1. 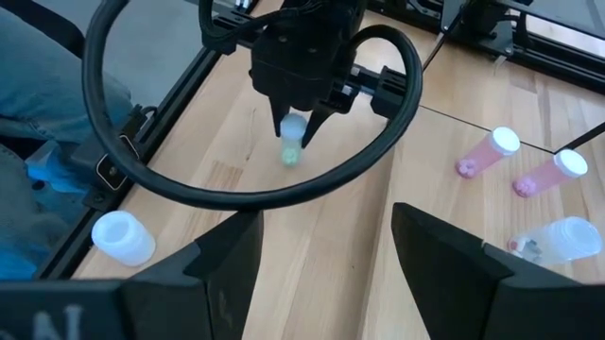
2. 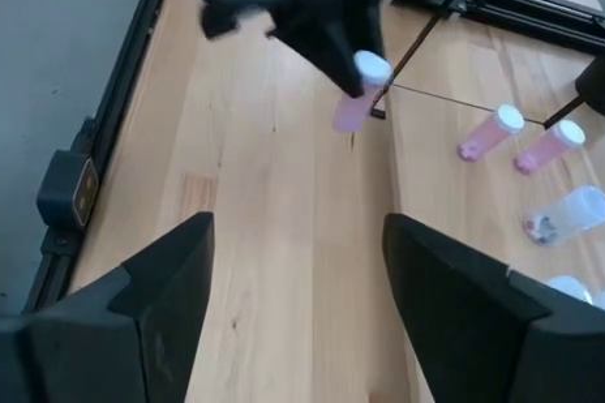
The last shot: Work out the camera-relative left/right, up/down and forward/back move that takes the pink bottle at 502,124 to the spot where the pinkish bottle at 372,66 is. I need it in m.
left 0.142 / up 0.032 / back 0.084

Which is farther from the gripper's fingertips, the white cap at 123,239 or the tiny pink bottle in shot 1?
tiny pink bottle

